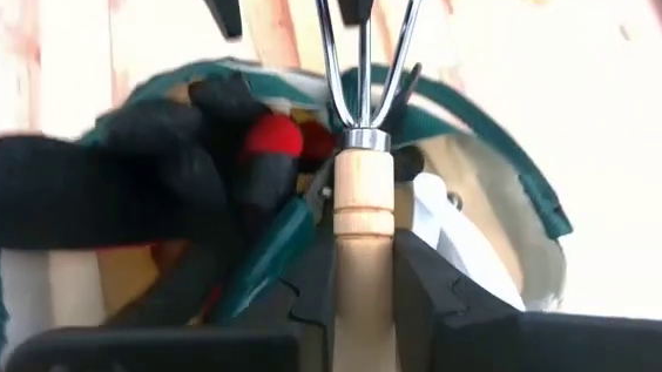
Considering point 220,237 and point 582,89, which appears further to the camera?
point 582,89

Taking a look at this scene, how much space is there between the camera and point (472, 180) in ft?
0.501

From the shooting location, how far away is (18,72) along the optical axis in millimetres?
253

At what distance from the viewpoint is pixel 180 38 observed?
0.924 ft

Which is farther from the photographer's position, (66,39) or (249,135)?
(66,39)

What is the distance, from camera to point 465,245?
0.116m

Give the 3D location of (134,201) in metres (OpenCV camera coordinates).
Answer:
(-0.057, 0.004, 0.109)

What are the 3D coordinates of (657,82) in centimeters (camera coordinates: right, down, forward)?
(30.3, -9.6, 35.8)

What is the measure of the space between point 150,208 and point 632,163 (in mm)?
378

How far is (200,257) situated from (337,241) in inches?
1.97

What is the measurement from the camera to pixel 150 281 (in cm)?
11.9

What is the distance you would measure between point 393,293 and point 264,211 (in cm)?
5.5

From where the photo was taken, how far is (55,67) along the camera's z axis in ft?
0.849

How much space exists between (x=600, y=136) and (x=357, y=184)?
0.323 meters

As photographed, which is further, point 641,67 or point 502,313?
point 641,67

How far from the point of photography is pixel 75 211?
0.094m

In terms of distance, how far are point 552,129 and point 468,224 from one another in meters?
0.253

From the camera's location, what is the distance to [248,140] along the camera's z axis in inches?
5.31

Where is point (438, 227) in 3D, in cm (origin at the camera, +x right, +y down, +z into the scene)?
(3.4, 1.3, 12.1)

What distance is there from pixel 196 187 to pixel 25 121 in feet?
0.703

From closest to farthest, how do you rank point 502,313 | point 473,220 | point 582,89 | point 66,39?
1. point 502,313
2. point 473,220
3. point 66,39
4. point 582,89

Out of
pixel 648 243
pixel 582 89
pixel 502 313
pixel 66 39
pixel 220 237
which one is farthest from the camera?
pixel 582 89

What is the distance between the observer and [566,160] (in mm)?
317
